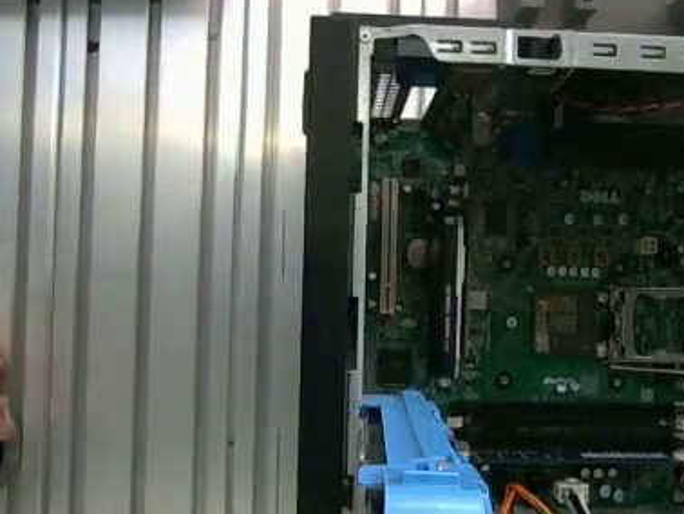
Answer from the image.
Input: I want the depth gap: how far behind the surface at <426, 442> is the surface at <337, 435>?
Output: 133 millimetres
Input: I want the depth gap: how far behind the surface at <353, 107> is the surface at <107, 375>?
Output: 163 millimetres
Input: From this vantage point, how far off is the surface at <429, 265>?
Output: 452 millimetres
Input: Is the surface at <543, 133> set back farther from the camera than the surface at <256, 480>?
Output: no
